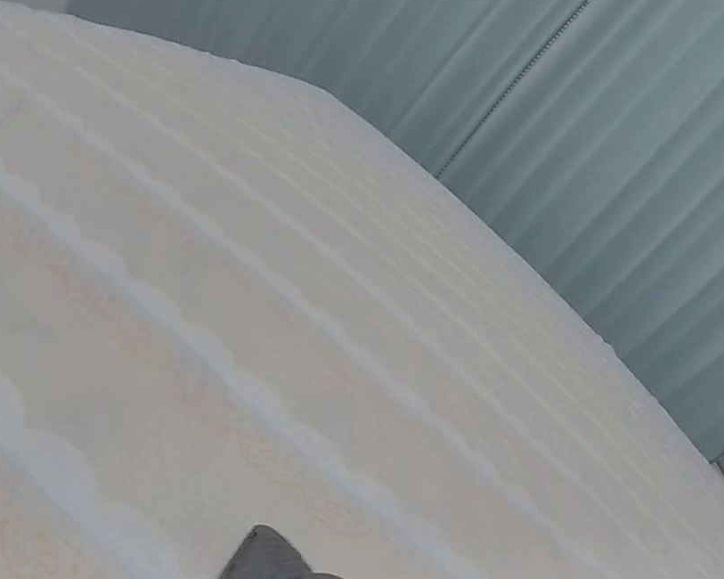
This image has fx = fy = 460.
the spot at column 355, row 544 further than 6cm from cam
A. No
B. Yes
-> B
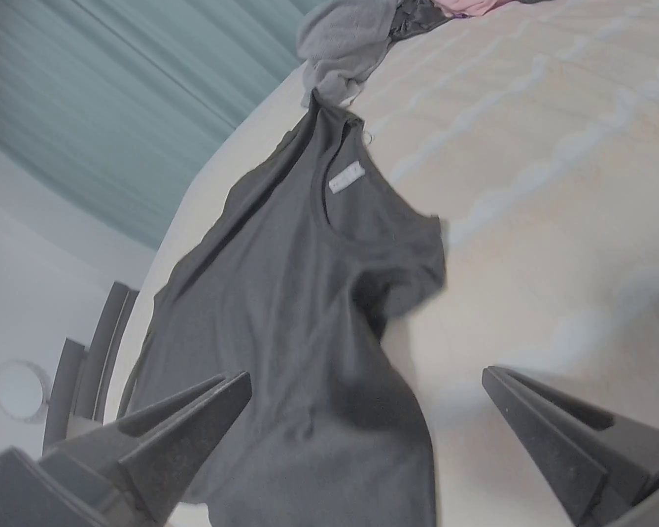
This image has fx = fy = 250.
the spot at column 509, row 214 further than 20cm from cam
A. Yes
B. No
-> B
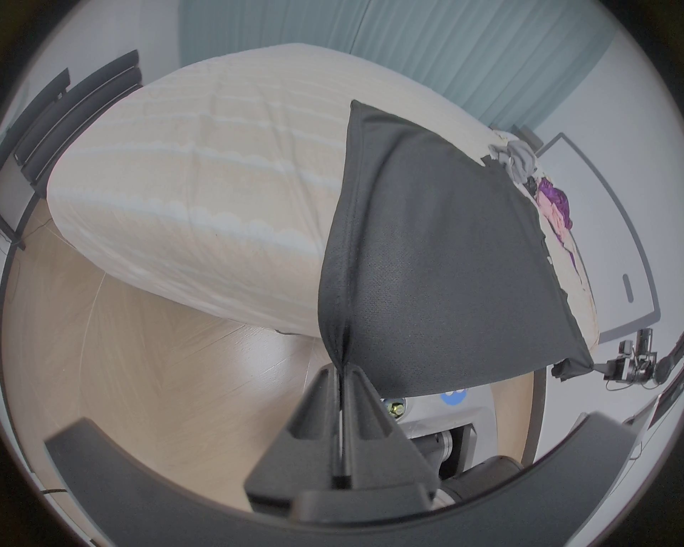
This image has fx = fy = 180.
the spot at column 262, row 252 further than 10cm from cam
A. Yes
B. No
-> A
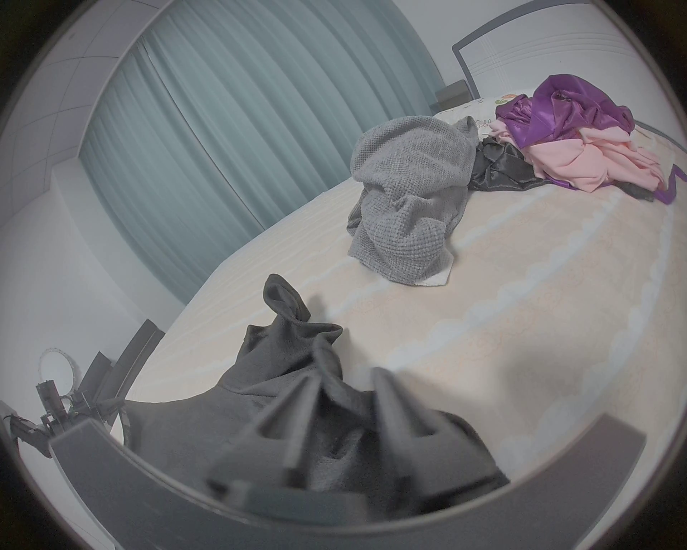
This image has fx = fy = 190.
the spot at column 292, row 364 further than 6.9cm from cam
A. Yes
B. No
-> A
